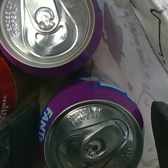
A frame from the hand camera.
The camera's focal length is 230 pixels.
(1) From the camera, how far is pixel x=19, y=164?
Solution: 11.2 cm
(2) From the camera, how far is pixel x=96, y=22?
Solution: 13.1 cm
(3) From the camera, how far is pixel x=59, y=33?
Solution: 12.7 cm
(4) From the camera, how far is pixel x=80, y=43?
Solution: 12.9 cm
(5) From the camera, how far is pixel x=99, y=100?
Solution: 11.6 cm
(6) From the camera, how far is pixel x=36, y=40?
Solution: 12.8 cm
